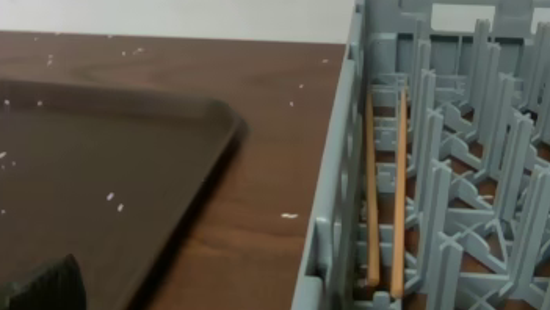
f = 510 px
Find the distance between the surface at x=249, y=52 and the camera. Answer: roughly 23.6 inches
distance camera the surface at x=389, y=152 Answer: roughly 15.8 inches
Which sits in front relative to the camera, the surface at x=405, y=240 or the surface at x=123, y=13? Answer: the surface at x=405, y=240
